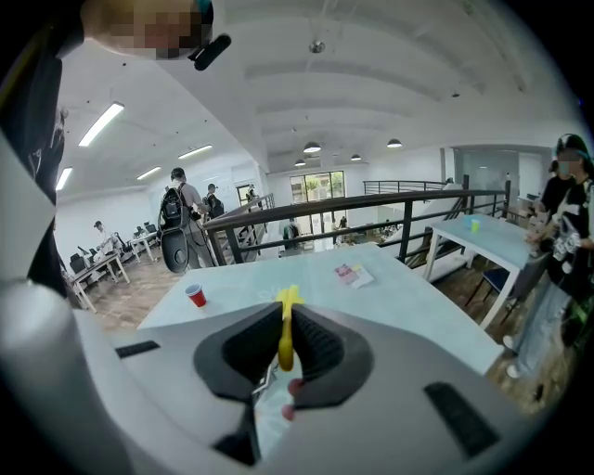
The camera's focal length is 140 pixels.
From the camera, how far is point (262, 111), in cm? 316.3 centimetres
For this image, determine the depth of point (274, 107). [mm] 3043 millimetres
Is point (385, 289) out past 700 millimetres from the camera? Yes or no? No
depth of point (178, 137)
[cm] 312.7 centimetres
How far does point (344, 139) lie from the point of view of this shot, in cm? 537.0 centimetres
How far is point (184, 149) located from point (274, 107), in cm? 328.5 centimetres
